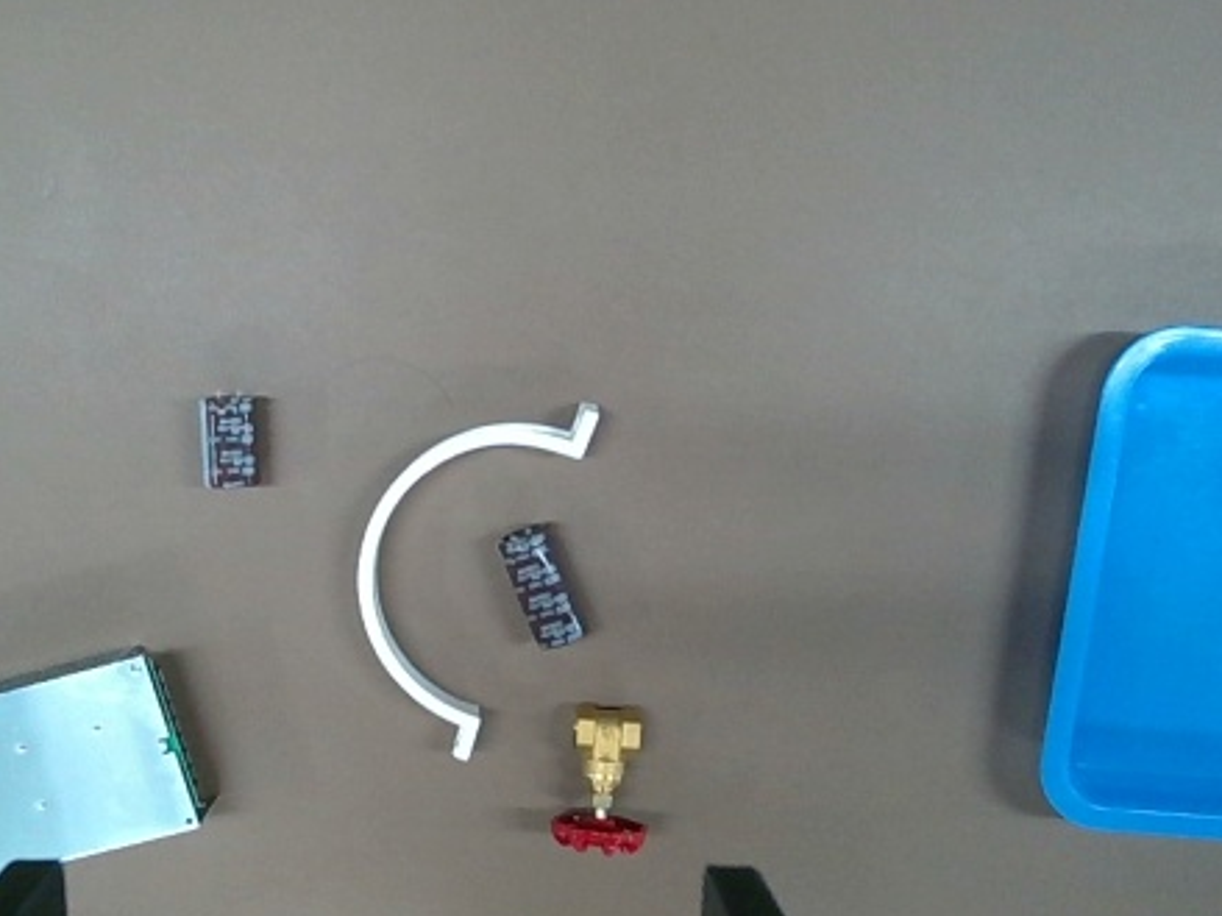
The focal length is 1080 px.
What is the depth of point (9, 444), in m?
0.581
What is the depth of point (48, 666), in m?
0.599
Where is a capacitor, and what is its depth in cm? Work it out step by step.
Pixel: (232, 438)
Edges: (228, 393), (234, 488)
Span in the image = sqrt((234 - 228)^2 + (488 - 393)^2) = 95 px
True span: about 4.9 cm
Depth = focal length * true span / span in the image = 1080 * 4.9 / 95 = 55.7 cm
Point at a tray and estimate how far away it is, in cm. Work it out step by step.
Pixel: (1195, 591)
Edges: (1187, 329), (1187, 836)
Span in the image = 836 - 329 = 507 px
True span: about 26.4 cm
Depth = focal length * true span / span in the image = 1080 * 26.4 / 507 = 56.2 cm
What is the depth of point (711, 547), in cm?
57.8
